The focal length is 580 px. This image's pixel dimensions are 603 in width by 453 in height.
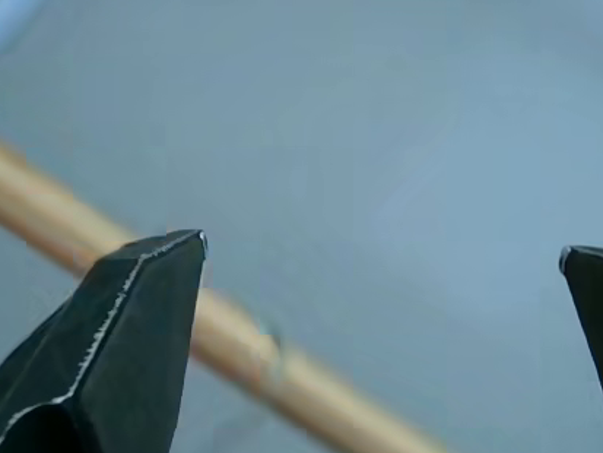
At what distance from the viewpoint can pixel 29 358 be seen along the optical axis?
0.213 ft

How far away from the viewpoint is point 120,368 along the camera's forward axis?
2.69 inches

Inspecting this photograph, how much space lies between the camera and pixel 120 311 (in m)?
0.070

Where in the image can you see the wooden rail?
(62, 233)

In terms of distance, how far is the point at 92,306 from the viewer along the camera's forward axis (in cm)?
7.2

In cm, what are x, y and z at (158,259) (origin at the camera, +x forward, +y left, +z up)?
(8.2, 2.0, -0.5)

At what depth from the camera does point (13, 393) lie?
0.199 feet

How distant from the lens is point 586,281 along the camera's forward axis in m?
0.096

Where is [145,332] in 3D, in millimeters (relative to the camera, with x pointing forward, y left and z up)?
(75, 20, -13)

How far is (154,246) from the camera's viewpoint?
0.299 feet

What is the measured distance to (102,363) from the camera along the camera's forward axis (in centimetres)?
6.5
